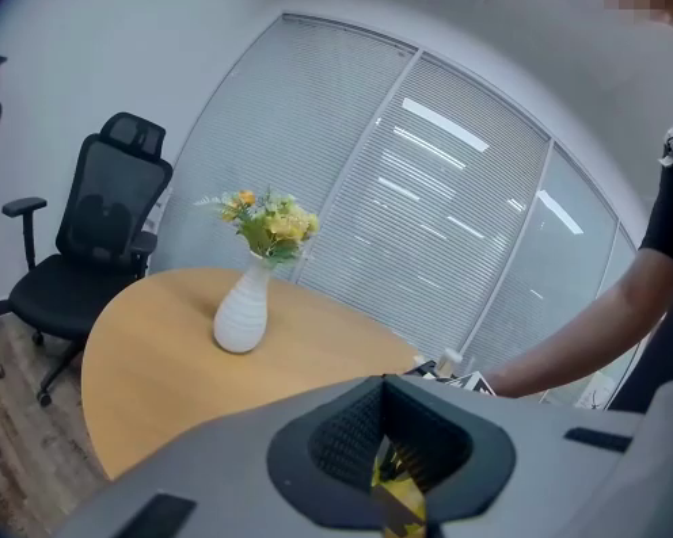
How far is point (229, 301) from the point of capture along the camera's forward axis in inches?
14.88

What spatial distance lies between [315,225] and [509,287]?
1.249 m

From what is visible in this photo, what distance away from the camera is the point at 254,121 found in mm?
1087

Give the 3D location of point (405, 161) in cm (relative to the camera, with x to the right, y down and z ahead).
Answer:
(35.9, -59.7, 100.7)

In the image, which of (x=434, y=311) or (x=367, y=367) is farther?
(x=434, y=311)

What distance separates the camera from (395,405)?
87 mm

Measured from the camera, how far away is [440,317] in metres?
1.074

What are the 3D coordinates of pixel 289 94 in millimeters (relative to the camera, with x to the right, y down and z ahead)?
(-329, -1061, 1044)

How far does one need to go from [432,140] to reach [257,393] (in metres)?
1.334

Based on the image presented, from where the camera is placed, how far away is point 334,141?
3.417 ft

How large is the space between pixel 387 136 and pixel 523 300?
1341 mm

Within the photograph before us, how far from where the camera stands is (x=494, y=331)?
40.74 inches

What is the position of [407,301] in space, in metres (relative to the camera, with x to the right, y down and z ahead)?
(0.395, 0.185, 1.088)

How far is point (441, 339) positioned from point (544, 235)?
1.004 meters

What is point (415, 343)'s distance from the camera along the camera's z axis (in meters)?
1.107

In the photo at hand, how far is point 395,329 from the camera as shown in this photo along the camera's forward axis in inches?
43.77

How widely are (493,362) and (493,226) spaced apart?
92.1 cm

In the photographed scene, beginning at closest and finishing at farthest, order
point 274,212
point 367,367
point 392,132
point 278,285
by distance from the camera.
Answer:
point 274,212 → point 367,367 → point 278,285 → point 392,132

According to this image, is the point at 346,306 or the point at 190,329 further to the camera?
the point at 346,306

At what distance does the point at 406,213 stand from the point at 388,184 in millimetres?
184

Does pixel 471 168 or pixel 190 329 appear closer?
pixel 190 329

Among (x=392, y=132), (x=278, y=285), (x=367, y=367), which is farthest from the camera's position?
(x=392, y=132)

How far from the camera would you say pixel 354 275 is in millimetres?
1108
